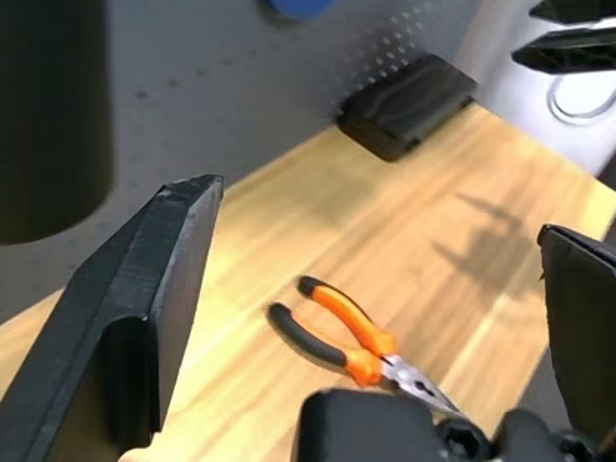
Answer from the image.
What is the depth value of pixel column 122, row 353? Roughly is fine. approximately 8 centimeters
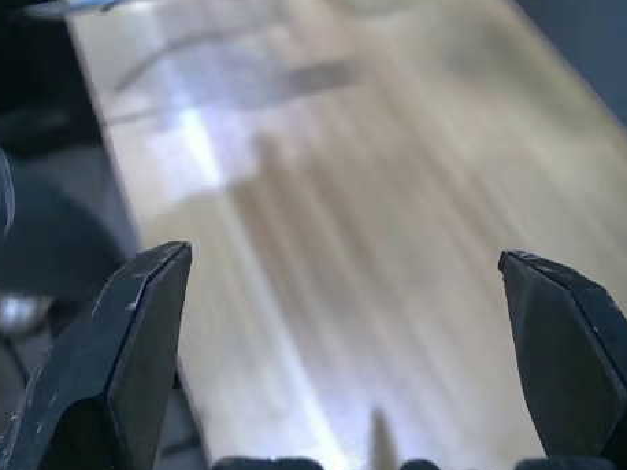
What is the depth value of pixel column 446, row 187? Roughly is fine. approximately 29 centimeters
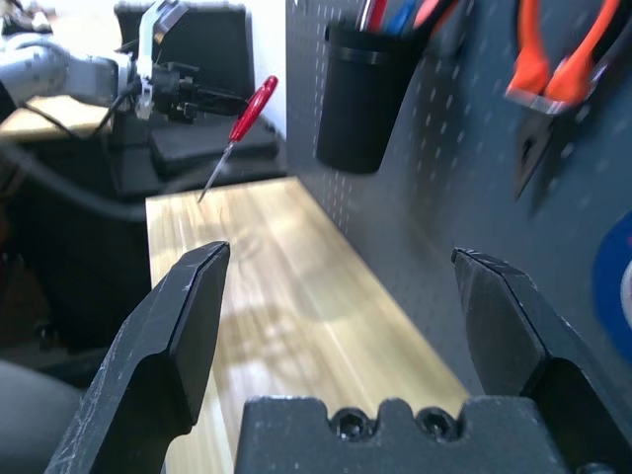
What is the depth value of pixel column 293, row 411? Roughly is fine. approximately 6 centimeters
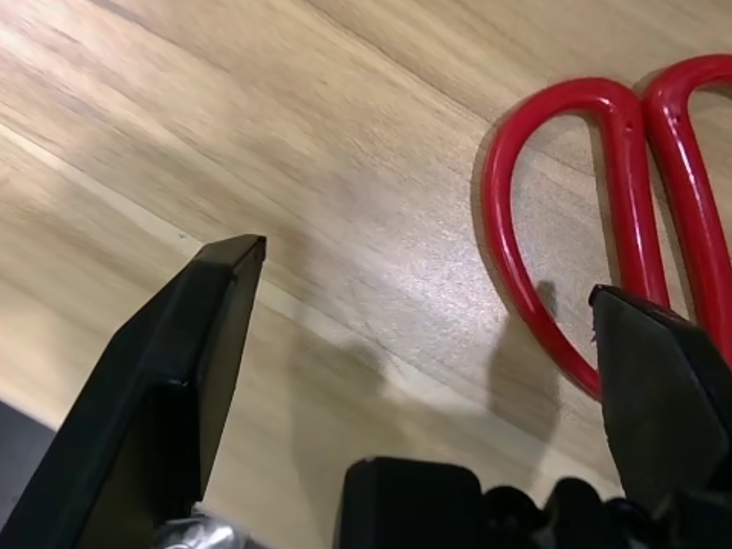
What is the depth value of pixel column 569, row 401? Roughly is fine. approximately 14 centimeters
